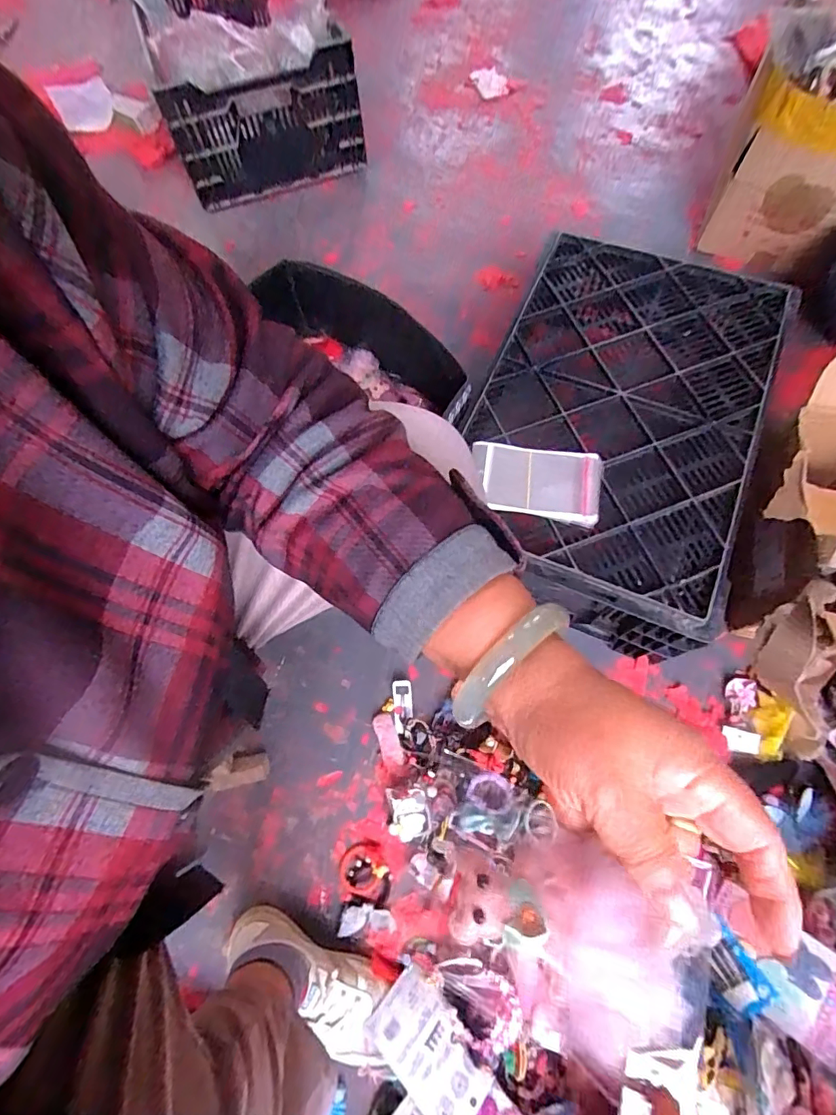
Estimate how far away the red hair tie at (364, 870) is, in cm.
66.1
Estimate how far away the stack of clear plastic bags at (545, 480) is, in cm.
65.0
